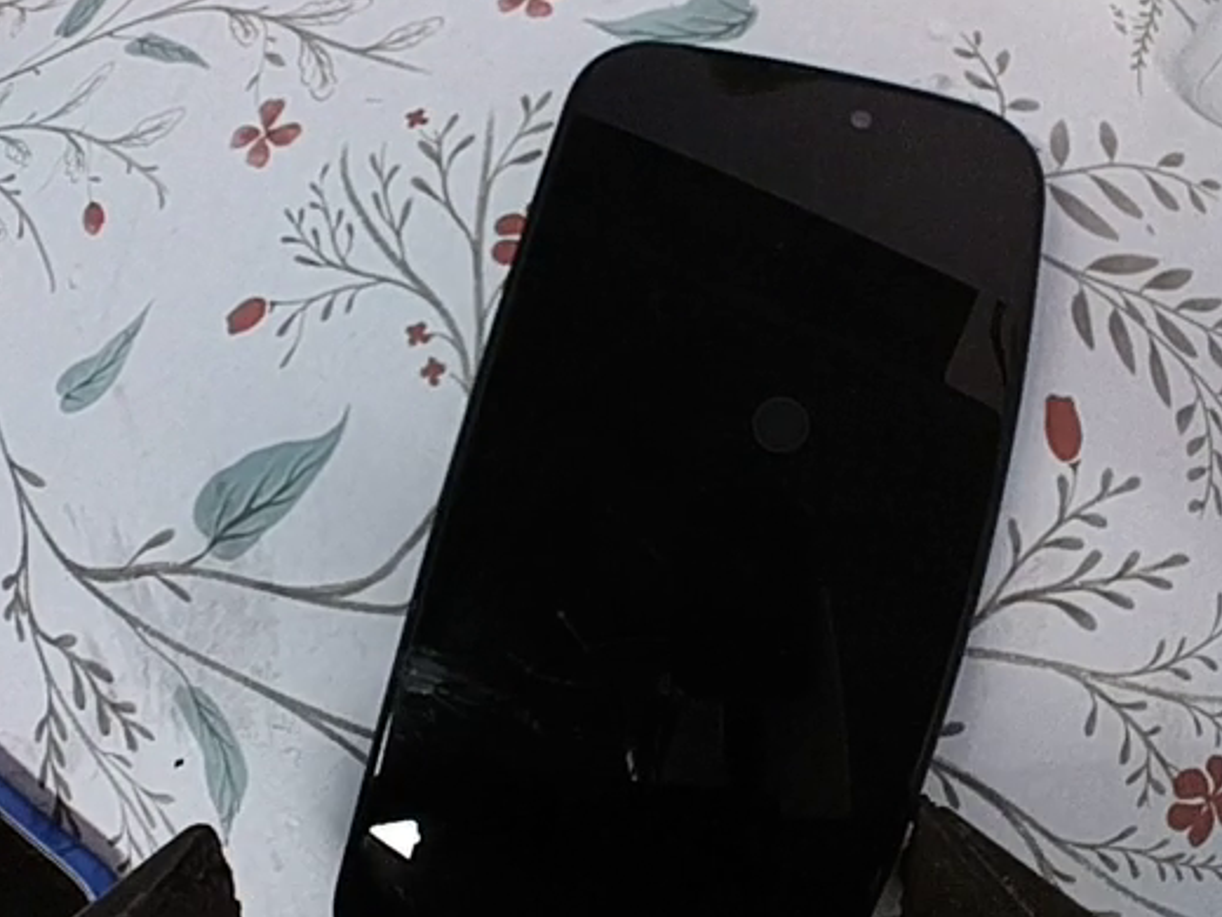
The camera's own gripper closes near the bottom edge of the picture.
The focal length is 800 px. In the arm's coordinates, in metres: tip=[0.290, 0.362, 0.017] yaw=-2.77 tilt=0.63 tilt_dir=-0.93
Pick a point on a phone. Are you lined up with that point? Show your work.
Phone: pixel (687, 621)
Going straight down, the gripper lands at: (576, 857)
Gap right in the picture ≈ 0.016 m
Gap up in the picture ≈ 0.032 m
Picture right, in the arm's axes = (cos(yaw), sin(yaw)) = (cos(-2.77), sin(-2.77)) = (-0.932, -0.363)
Picture up, in the arm's axes = (-sin(yaw), cos(yaw)) = (0.363, -0.932)
Move = gap right · picture right + gap up · picture up = 0.016 · (-0.932, -0.363) + 0.032 · (0.363, -0.932) = (-0.003, -0.036) m
Goal = tip + move = (0.290, 0.362) + (-0.003, -0.036) = (0.287, 0.326) m
Distance to move = √((-0.003)² + (-0.036)²) = 0.036 m
Lined up (within 0.02 m)? 0.036 ≥ 0.02, so no
